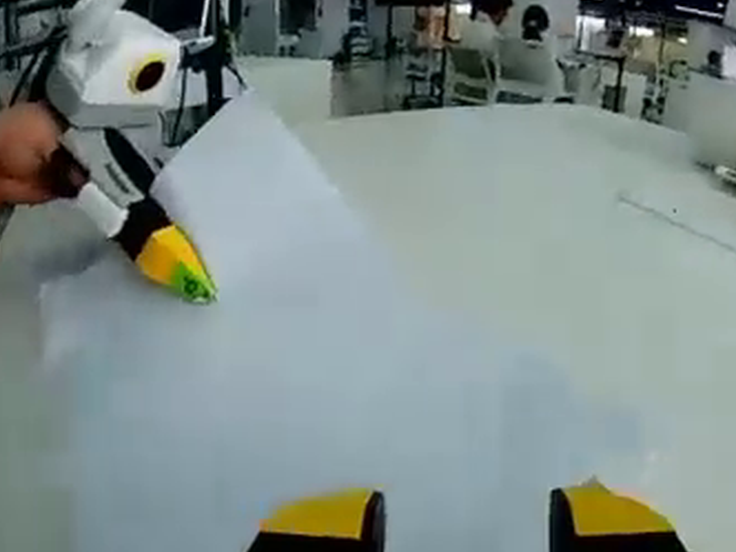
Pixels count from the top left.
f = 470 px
Length of the straight line joining the surface at <335, 409> and the surface at <581, 253> (metres)? Number only. -> 0.221
distance camera the surface at <535, 198>
Give it in metres. Number only. -> 0.419
Give me the range from the camera to the surface at <732, 269>. Give it in metres. Number only. -> 0.291
Range to the surface at <581, 253> (metres)? Number only. -> 0.313
